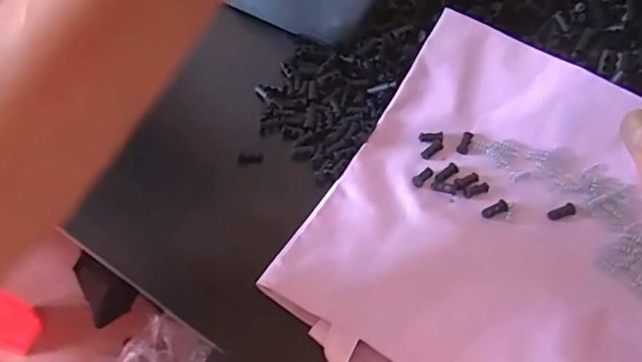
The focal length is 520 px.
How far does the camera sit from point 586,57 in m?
0.363

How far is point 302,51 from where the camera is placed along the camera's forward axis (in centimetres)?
40.9

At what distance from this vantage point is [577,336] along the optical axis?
0.918ft

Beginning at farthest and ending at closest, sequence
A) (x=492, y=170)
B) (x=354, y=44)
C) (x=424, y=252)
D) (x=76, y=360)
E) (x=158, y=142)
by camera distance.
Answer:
(x=76, y=360)
(x=158, y=142)
(x=354, y=44)
(x=492, y=170)
(x=424, y=252)

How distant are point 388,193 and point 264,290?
105 millimetres

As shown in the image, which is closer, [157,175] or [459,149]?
[459,149]

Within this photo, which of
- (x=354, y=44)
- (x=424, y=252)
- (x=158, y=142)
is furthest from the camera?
(x=158, y=142)

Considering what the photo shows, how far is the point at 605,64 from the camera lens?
352 mm

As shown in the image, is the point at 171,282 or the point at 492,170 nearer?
the point at 492,170

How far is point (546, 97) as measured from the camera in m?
0.357

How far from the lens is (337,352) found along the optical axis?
0.278 metres

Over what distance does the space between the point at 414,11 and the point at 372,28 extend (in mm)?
41

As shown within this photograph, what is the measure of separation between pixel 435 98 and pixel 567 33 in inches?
4.17

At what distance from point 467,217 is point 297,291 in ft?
0.392

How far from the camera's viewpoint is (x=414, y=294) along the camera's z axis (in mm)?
296

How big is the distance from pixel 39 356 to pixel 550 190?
1.039 meters

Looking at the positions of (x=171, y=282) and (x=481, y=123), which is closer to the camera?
(x=481, y=123)

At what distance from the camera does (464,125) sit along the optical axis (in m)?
0.368

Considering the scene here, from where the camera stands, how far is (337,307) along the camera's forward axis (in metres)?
0.294

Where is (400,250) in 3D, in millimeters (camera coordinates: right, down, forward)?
(49, 43, 317)

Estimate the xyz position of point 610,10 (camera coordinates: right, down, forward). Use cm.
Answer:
(20.6, -12.1, 36.7)

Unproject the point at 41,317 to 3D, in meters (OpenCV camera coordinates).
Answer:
(-0.575, 0.280, 1.064)

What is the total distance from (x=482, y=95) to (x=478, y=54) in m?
0.030
